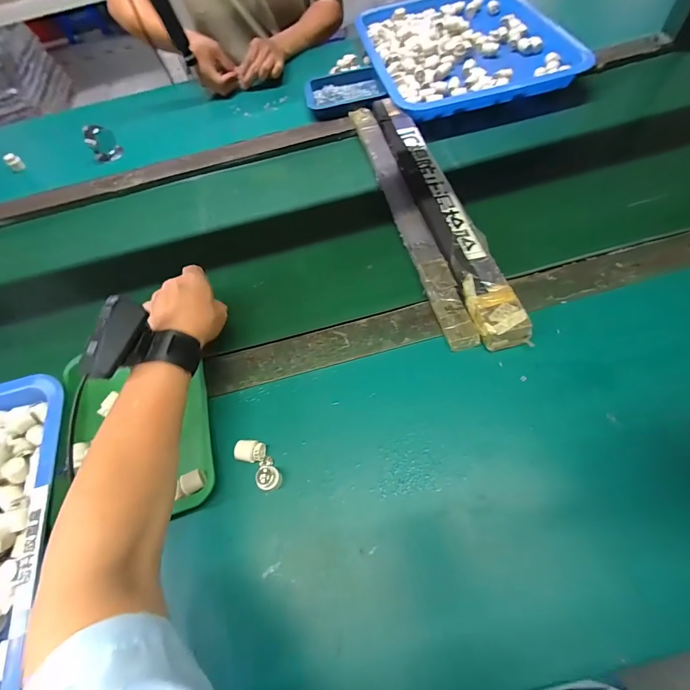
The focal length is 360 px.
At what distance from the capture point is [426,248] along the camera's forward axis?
0.461 m

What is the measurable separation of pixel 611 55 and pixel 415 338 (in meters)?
0.710

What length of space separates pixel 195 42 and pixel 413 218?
0.600 m

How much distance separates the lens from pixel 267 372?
0.424 metres

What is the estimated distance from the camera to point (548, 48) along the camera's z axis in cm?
65.6

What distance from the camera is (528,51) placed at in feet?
2.222

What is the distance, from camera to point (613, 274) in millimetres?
418

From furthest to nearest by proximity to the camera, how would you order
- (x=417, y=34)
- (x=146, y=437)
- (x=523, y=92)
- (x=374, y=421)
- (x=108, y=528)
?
(x=417, y=34)
(x=523, y=92)
(x=374, y=421)
(x=146, y=437)
(x=108, y=528)

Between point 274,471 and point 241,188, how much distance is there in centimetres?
49.1

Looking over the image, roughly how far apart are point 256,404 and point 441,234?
30.9 cm

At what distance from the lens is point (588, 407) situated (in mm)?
352

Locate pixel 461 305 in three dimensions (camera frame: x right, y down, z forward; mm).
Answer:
(139, -47, 419)

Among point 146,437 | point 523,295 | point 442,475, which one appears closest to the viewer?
point 146,437

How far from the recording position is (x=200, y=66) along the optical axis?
717 millimetres

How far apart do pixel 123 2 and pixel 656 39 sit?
1.053 m

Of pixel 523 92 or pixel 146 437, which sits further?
pixel 523 92

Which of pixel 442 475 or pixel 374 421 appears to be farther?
pixel 374 421

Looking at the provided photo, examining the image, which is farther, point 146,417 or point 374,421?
point 374,421

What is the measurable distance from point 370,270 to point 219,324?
0.210 m

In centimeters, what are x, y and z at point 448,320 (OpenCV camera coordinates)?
(12.0, -2.8, 40.7)

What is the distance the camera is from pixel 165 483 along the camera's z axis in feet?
0.952

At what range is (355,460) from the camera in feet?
1.187

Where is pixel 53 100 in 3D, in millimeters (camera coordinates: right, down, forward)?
(-1649, -1387, 2037)
